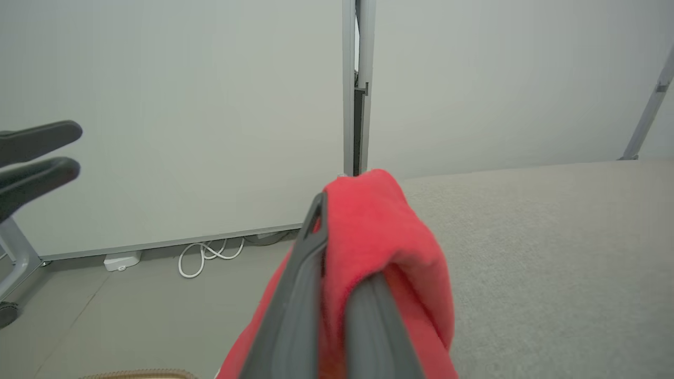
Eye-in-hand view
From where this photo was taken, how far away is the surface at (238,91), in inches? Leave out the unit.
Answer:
24.4
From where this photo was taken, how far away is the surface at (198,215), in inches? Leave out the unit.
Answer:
29.8
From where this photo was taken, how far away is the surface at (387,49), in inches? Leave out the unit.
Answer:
24.8
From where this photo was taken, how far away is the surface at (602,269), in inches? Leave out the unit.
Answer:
10.2
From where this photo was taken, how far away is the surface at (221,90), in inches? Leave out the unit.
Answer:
24.1
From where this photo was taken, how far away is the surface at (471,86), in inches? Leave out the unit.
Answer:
27.8
